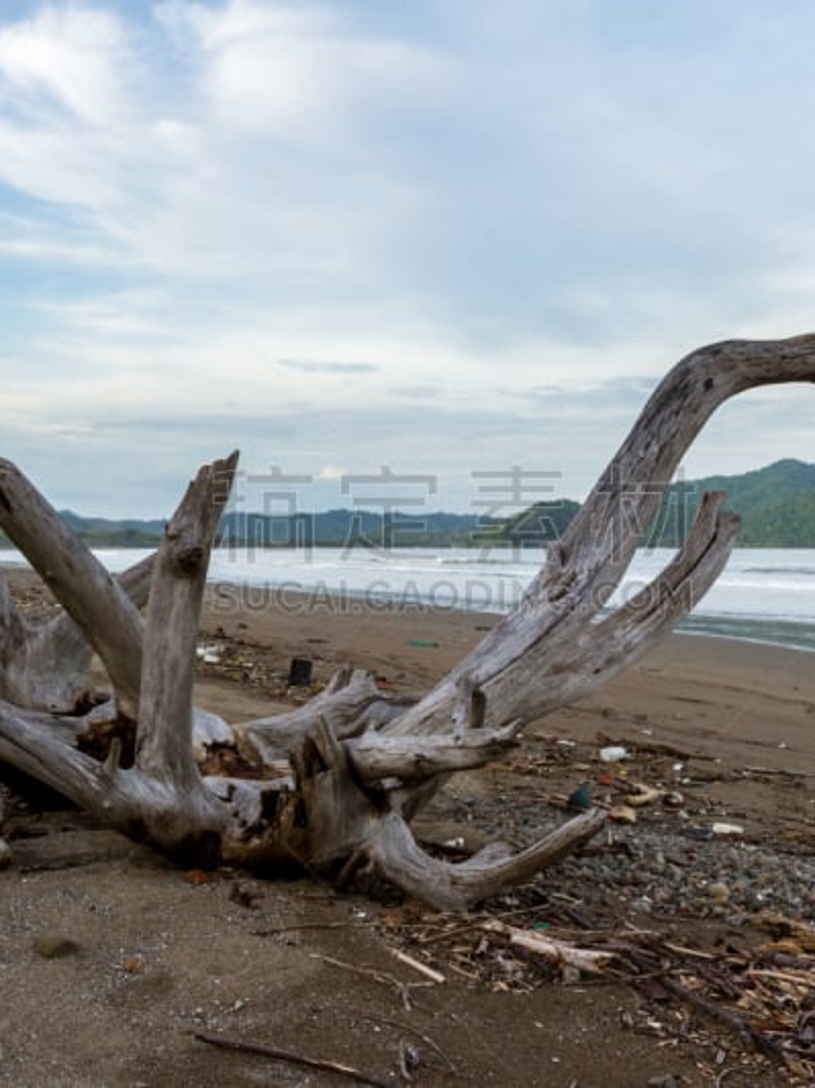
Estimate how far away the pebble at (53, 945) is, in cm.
292.8
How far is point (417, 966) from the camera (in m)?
2.953
